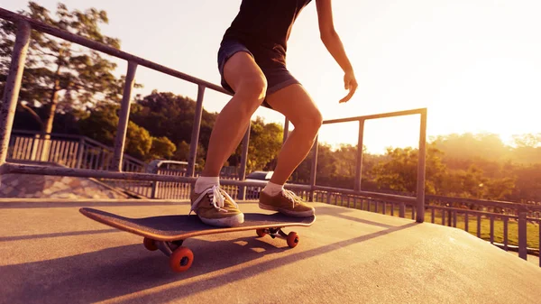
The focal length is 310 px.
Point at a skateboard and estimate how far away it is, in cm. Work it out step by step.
Location: (193, 227)
Edges: (79, 211), (314, 220)
Size in pixels = sqrt((314 - 79)**2 + (220 - 211)**2) = 235 px
True size ~ 71.5 cm
Distance from the camera = focal length * true size / size in pixels = 310 * 71.5 / 235 = 94.3 cm
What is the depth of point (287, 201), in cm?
138.2
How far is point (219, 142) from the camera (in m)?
1.105
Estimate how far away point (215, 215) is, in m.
1.027
